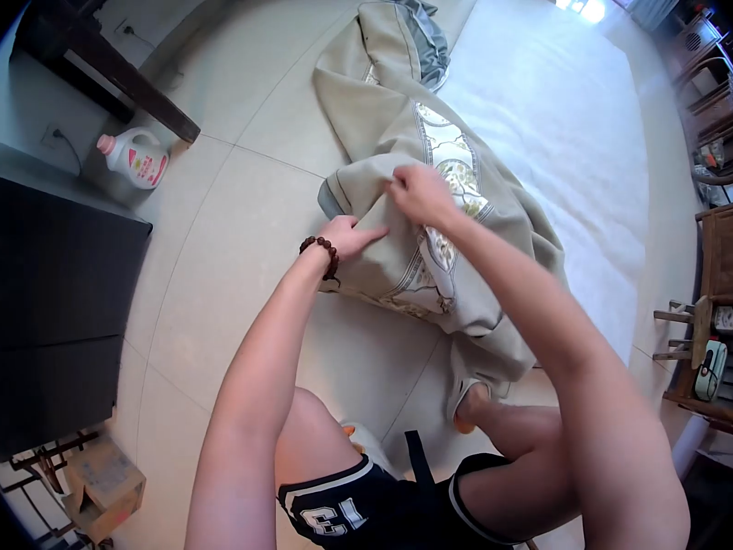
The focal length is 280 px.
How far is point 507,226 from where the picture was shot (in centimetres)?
49.3

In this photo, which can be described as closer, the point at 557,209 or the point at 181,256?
the point at 557,209

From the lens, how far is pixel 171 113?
596 millimetres

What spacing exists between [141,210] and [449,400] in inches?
45.55

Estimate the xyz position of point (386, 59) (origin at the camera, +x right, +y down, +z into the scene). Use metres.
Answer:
(0.061, -0.680, 0.698)

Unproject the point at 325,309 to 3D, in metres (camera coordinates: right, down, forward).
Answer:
(-0.103, 0.086, 0.705)

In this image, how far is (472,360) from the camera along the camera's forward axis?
23.39 inches

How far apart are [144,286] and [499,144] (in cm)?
121.1

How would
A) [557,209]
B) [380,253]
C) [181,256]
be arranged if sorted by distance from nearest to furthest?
[380,253], [557,209], [181,256]

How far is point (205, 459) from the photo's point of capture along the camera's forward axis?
0.204m

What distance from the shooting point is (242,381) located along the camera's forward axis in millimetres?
262

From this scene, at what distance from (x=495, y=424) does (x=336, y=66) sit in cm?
102.5

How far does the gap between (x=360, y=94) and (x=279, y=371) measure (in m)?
0.703

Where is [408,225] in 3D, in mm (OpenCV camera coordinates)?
(70, -81, 459)

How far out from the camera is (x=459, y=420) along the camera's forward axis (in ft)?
2.014

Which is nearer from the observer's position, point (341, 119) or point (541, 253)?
point (541, 253)

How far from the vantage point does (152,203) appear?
74.2cm

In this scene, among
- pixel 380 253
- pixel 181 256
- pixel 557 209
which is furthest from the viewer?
pixel 181 256

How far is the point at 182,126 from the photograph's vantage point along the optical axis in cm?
66.1

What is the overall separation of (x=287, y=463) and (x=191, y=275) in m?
0.657

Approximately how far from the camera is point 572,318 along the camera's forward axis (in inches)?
8.73

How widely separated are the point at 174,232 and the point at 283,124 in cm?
48.5
